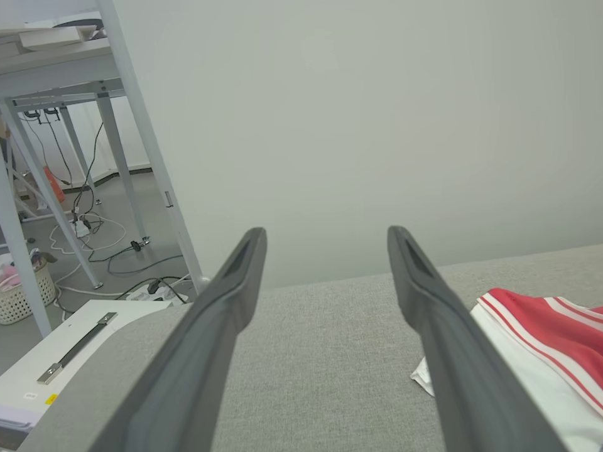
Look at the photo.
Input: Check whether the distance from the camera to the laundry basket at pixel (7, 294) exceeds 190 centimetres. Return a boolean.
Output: false
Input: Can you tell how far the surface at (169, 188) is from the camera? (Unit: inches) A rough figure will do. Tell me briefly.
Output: The depth of the surface at (169, 188) is 24 inches.
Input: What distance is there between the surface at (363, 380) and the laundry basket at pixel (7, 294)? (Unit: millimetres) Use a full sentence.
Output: The vector from the surface at (363, 380) to the laundry basket at pixel (7, 294) has a length of 1298 millimetres.
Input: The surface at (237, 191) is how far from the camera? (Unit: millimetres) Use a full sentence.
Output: From where the picture was taken, the surface at (237, 191) is about 614 millimetres away.
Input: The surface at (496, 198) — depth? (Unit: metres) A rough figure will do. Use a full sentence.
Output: From the viewpoint of this photo, the surface at (496, 198) is 0.58 metres away.
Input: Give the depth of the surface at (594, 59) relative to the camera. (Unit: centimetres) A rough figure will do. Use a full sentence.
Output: In this image, the depth of the surface at (594, 59) is roughly 46 centimetres.
